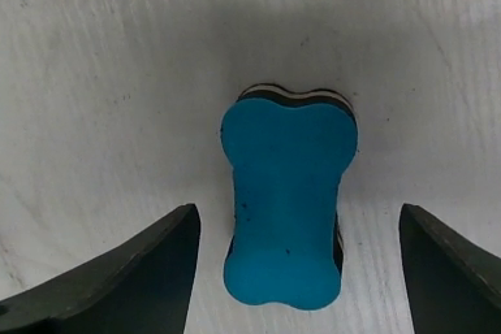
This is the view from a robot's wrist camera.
Is the blue eraser @ (x=284, y=200) inside 2cm of the manipulator's finger tips? (yes/no) Yes
